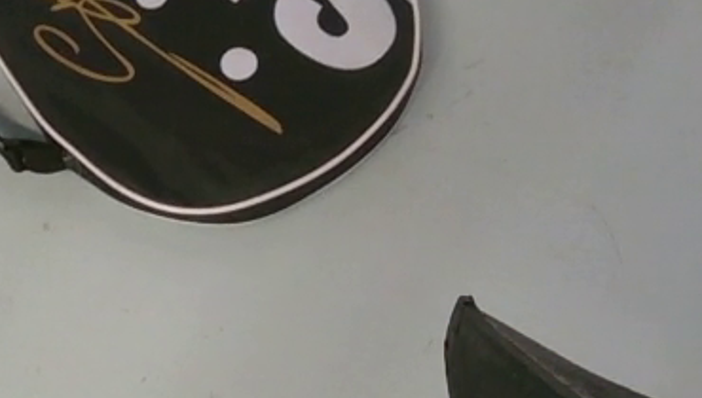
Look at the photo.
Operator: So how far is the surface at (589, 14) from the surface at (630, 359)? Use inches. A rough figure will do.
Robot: 8
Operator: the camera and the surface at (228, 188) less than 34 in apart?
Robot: yes
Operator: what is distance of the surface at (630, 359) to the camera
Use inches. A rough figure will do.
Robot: 17
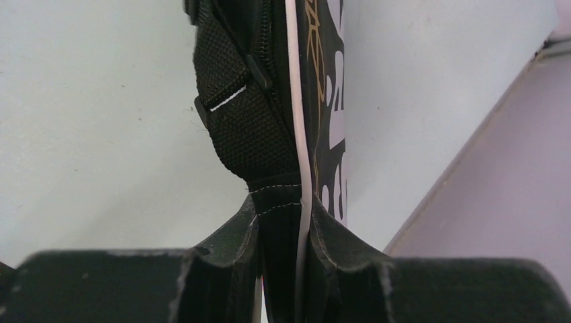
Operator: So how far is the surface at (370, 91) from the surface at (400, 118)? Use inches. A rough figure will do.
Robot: 2
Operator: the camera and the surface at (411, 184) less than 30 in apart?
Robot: yes
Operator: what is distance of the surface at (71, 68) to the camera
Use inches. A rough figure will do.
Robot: 9
